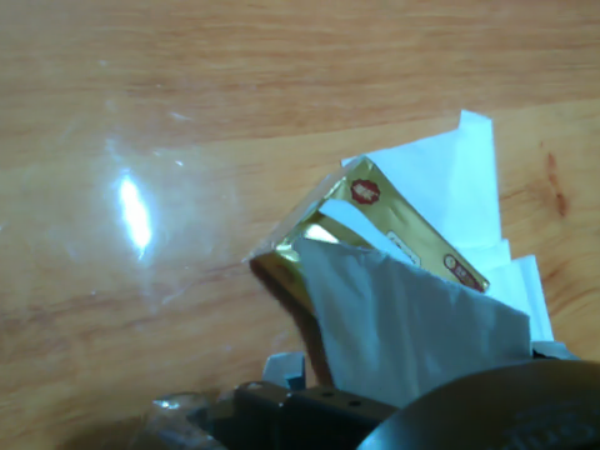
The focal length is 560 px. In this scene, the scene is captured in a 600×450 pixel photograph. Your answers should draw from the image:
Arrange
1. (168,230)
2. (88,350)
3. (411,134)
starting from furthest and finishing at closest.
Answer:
(411,134)
(168,230)
(88,350)

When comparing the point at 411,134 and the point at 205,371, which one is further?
the point at 411,134

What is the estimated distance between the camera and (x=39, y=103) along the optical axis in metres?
0.345

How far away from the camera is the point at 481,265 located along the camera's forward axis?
1.347 ft

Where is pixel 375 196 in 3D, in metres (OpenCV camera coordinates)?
(0.046, -0.017, 0.341)

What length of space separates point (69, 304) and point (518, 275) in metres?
0.307

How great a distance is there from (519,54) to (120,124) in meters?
0.316

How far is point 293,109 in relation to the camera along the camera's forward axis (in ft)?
1.291

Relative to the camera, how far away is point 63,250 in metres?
0.338

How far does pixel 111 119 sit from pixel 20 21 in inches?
3.07

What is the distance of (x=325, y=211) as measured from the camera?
1.013 feet

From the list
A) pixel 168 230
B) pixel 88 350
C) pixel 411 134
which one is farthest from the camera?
pixel 411 134

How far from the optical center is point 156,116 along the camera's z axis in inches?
14.37

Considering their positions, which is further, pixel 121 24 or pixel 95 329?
pixel 121 24

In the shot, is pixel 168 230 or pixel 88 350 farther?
pixel 168 230

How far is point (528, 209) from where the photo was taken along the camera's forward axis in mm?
440

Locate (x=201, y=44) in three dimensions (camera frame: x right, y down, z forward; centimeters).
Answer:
(-6.5, -12.1, 38.1)

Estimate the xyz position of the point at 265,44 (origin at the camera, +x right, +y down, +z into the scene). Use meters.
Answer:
(-0.024, -0.125, 0.394)

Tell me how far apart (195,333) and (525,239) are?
25.9 cm

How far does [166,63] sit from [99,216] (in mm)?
109

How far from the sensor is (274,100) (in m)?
0.390

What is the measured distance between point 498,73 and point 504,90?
0.049 ft

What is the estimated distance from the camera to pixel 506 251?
1.376 ft
